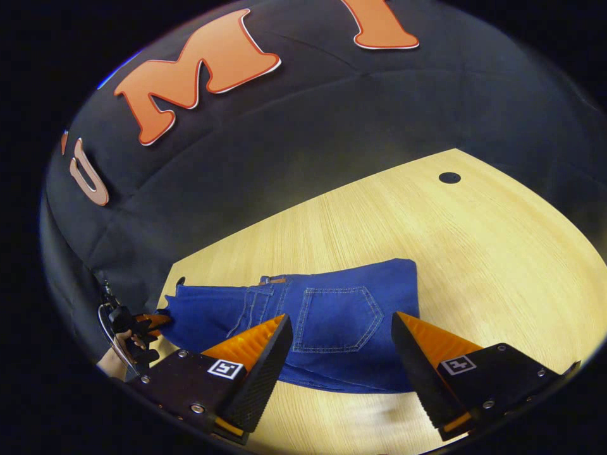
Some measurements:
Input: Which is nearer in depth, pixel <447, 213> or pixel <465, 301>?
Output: Pixel <465, 301>
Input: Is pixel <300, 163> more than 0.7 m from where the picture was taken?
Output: No
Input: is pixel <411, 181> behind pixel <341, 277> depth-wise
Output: Yes
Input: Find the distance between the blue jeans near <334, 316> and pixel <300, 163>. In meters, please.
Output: Approx. 0.382 m
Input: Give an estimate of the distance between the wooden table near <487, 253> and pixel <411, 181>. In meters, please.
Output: Approx. 0.270 m
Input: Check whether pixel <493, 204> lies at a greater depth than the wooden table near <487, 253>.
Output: Yes
